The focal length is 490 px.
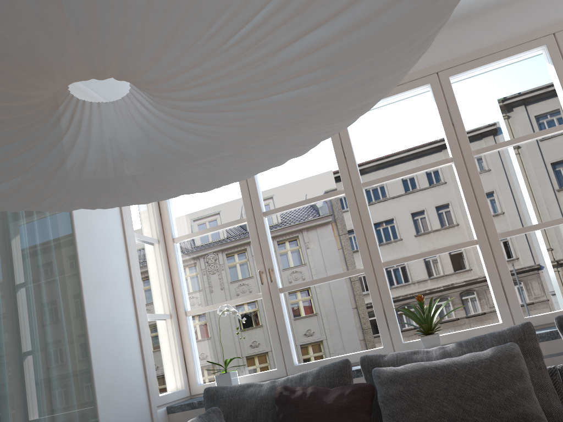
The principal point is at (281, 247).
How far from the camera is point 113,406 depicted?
8.17 ft

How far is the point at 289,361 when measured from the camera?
309 centimetres

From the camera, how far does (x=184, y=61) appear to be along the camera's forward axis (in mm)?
737

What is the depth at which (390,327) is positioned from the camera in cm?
295

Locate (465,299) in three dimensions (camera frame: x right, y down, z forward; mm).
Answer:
(20307, 5689, 53526)

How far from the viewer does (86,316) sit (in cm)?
247

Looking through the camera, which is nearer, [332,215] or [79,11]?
[79,11]

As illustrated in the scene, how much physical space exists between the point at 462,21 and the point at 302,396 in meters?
2.51

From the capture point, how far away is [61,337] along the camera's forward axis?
2269 mm

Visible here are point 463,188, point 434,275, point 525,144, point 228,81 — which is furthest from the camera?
point 434,275

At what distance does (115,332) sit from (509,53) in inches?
112

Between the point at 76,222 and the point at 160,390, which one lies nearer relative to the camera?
the point at 76,222

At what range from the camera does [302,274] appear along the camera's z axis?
201ft

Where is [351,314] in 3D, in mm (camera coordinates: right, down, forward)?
(8423, 7993, 58419)

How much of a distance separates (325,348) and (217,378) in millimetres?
57519

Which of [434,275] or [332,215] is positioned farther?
[332,215]

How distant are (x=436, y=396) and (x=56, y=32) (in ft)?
6.37

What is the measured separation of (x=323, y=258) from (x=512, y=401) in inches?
2307

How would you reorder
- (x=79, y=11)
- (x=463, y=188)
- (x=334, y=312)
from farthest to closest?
(x=334, y=312) → (x=463, y=188) → (x=79, y=11)

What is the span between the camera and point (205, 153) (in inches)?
42.4

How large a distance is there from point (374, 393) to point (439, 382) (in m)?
0.34

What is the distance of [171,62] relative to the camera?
735mm

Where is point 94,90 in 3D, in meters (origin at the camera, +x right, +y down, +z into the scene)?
(-1.17, -0.98, 3.04)
